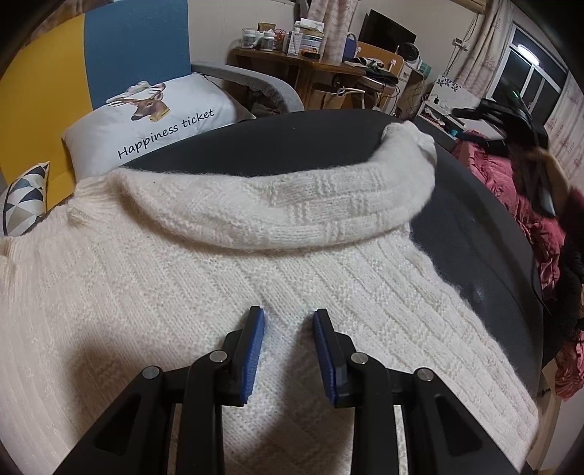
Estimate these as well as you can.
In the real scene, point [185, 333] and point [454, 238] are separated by 24.8 centimetres, point to point.
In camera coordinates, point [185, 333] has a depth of 10.0 centimetres.
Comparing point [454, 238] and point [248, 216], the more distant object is point [454, 238].
